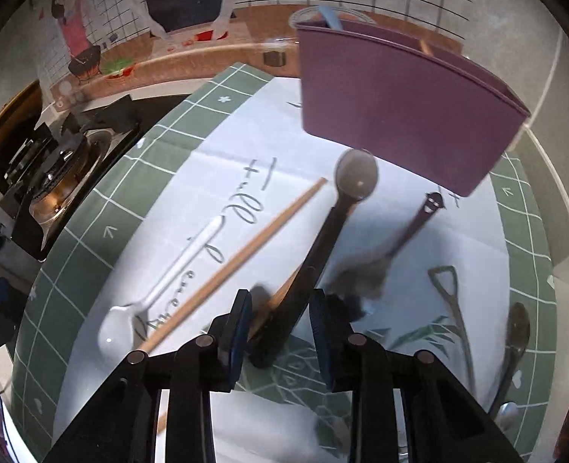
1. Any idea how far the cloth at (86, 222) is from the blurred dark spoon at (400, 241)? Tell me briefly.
10.0 inches
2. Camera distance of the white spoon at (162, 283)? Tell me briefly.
Looks like 5.3 inches.
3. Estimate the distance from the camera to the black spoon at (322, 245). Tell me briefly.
Estimated at 5.7 inches.
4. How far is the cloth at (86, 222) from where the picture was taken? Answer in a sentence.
Its depth is about 5.9 inches.
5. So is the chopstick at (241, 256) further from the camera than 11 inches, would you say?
Nope
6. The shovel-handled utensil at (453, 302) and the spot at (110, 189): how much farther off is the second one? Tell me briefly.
Approximately 2.0 inches.
